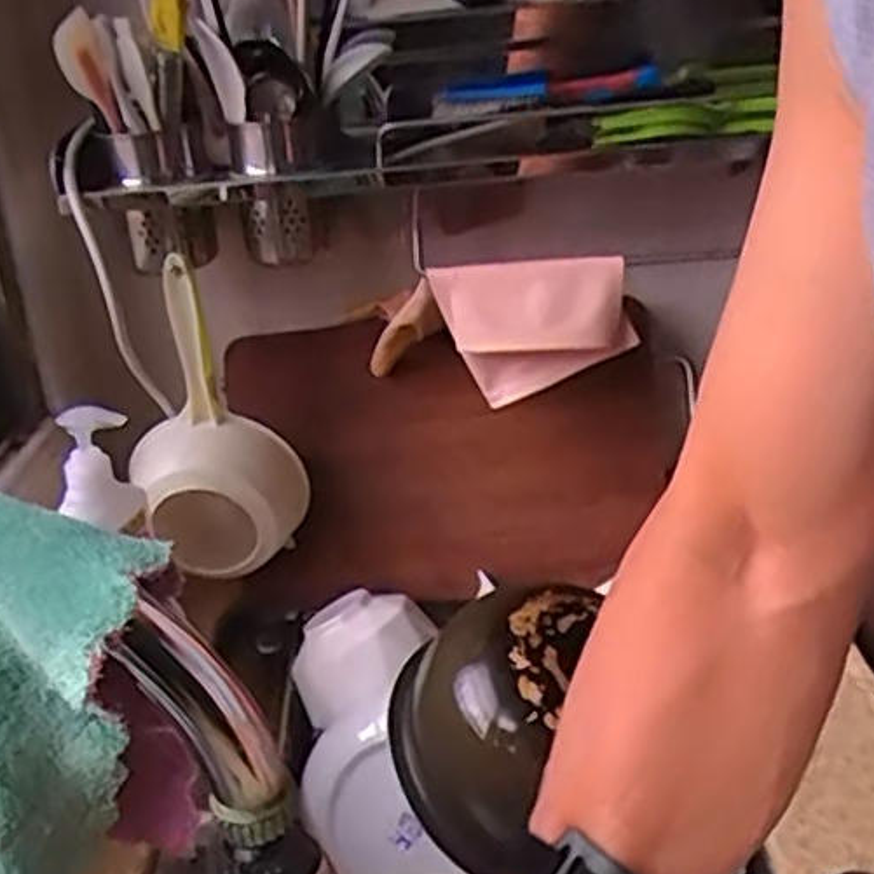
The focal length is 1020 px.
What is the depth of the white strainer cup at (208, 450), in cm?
77.1
